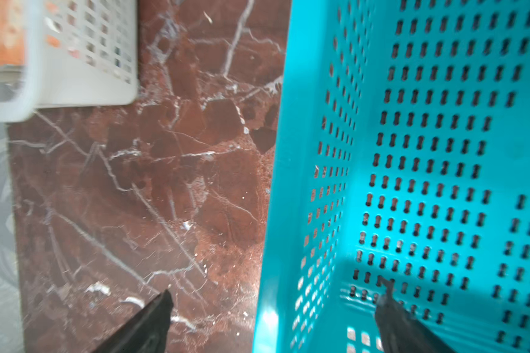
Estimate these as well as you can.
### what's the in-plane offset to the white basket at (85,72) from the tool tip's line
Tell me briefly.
Move 0.152 m to the left and 0.089 m up.

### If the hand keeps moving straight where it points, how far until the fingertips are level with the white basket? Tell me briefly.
About 0.133 m along the axis.

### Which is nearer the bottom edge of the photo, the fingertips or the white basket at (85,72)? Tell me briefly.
The fingertips are nearer the bottom of the photo than the white basket at (85,72).

